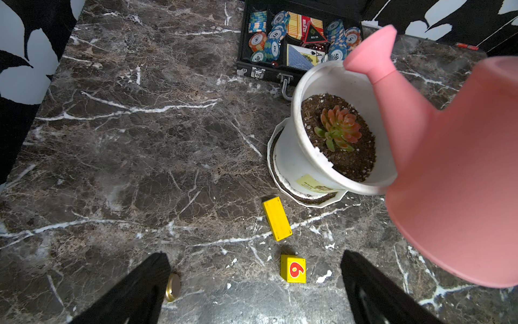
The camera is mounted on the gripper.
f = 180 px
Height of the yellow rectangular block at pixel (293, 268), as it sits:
3.0 centimeters
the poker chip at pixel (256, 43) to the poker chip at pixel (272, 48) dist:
3.4 centimeters
